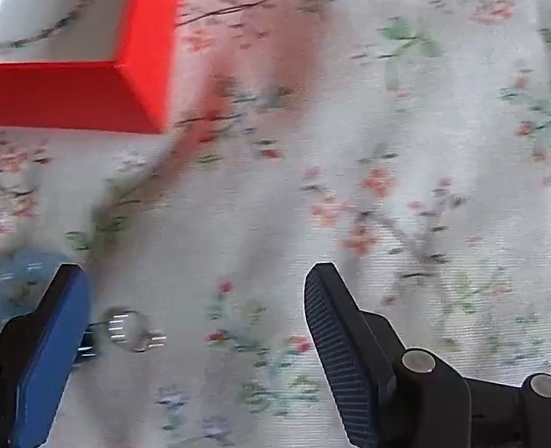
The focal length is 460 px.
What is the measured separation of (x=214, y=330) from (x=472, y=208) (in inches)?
3.98

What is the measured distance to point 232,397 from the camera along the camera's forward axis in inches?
5.96

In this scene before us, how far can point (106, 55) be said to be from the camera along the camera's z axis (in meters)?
0.127

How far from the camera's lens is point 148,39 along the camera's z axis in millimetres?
125

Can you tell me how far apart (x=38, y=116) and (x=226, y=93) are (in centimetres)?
6.9

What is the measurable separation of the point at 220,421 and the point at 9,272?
0.097m

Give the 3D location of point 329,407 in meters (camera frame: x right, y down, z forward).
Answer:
(0.020, 0.064, 0.150)

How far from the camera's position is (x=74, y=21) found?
12.9cm

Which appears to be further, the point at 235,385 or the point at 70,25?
the point at 235,385

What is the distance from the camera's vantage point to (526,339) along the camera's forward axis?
15.2 cm

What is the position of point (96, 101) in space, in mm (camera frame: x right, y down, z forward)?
(-55, -37, 129)

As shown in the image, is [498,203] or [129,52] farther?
[498,203]

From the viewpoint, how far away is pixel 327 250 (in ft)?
0.507

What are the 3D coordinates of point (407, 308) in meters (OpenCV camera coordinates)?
(0.046, 0.030, 0.154)

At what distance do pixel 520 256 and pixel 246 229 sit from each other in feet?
0.341

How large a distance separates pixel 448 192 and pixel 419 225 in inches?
0.64

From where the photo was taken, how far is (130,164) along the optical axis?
16.1 cm

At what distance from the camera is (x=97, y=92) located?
12.2cm

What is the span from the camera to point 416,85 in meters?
0.157

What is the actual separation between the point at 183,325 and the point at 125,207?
4.7 cm

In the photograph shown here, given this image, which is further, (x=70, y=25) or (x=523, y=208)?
(x=523, y=208)
